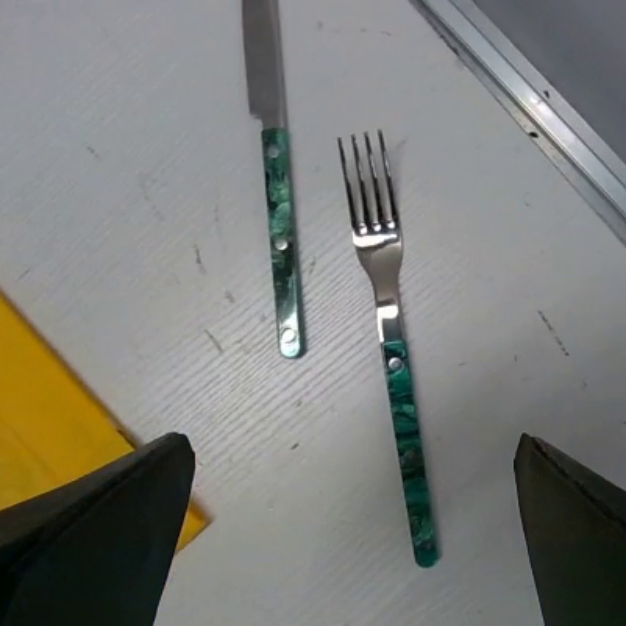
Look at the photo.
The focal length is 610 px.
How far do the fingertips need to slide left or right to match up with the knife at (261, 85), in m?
left: 0.055 metres
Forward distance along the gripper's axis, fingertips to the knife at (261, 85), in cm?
23.3 centimetres
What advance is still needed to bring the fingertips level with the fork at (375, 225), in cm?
17.6 centimetres
